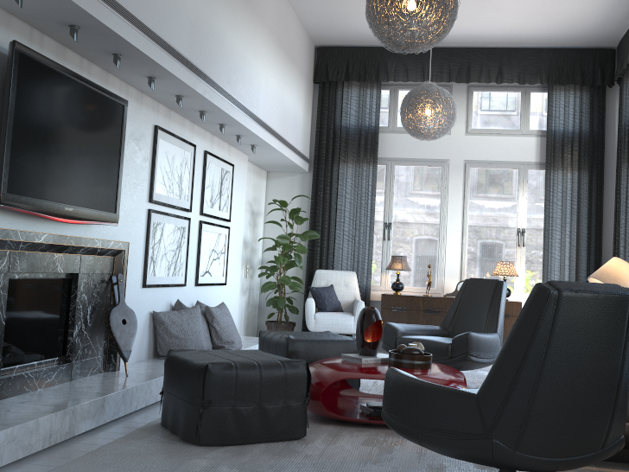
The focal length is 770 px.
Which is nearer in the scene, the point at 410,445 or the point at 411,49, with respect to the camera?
the point at 410,445

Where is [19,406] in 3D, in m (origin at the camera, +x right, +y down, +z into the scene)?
(-1.28, 0.74, 3.38)

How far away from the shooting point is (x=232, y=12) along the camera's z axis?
17.8ft

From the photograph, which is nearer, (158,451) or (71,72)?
(158,451)

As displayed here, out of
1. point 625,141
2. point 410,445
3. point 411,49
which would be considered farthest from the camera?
point 625,141

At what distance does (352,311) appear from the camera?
8.08 metres

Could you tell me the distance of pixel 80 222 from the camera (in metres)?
3.97

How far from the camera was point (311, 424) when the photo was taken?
4.08 meters

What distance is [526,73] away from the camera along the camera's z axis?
7997 mm

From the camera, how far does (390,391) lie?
2.94 meters

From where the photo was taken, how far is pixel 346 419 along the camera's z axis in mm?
4033

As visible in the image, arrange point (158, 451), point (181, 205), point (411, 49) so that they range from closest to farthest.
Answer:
point (158, 451) → point (411, 49) → point (181, 205)

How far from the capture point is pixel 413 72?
8.20m

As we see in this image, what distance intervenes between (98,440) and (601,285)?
2286mm

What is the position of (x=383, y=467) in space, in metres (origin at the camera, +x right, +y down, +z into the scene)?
(0.29, 0.96, 3.23)

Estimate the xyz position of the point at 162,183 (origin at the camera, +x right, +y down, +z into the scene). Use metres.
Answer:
(-1.05, -0.36, 5.30)

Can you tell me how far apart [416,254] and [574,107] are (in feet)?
7.42

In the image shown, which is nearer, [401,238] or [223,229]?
[223,229]

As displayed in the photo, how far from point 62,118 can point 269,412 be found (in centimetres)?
173

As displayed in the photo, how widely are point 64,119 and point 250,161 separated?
4137 mm

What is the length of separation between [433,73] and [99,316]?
16.4 feet

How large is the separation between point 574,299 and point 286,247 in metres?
5.33

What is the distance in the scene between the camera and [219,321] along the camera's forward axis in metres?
5.89
